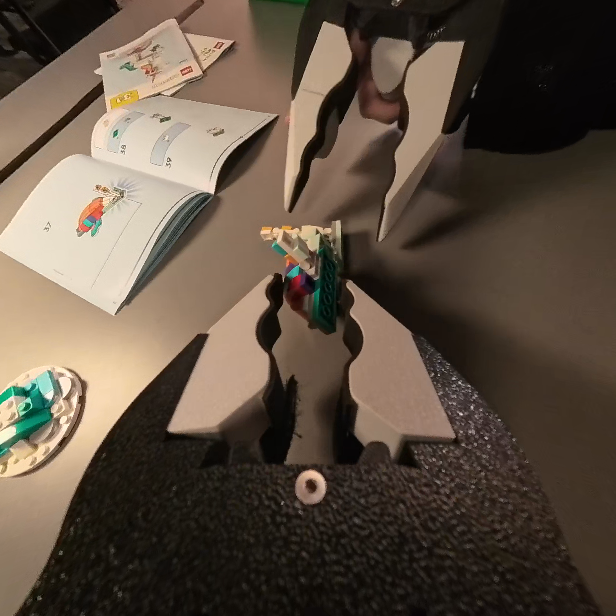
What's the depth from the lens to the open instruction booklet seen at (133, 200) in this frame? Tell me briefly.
Somewhere near 8.6 in.
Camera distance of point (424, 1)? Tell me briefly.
About 5.1 in.
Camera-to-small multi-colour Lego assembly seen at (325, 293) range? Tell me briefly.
Somewhere near 5.2 in.
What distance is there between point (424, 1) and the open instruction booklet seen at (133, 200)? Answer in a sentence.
My estimate is 9.2 in.
